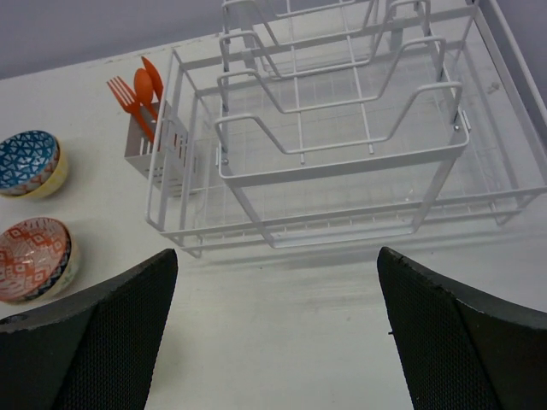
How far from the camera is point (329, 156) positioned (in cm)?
48.5

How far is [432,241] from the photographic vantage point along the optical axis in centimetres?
41.1

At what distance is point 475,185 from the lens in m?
0.427

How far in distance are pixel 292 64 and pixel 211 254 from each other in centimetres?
33.1

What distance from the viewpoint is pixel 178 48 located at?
0.652 m

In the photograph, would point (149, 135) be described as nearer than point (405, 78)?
Yes

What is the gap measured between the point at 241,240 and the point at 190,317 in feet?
0.387

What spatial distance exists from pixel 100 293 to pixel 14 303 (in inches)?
17.24

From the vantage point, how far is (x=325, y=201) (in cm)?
45.8

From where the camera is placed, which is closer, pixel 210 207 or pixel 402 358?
pixel 402 358

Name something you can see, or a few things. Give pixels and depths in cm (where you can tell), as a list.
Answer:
- blue bowl (26, 163): 55.4 cm
- rack (342, 145)
- red-brown bowl (29, 261): 47.2 cm

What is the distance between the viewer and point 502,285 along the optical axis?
14.82 inches

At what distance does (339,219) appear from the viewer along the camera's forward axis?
17.29 inches

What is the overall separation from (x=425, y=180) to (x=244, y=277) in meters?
0.270

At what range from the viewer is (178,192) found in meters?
0.496

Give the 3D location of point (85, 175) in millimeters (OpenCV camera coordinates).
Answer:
(-328, -59, 560)

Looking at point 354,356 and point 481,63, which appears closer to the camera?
point 354,356

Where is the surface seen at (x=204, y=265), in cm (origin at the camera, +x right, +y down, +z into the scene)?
(-10.2, 7.4, 45.4)
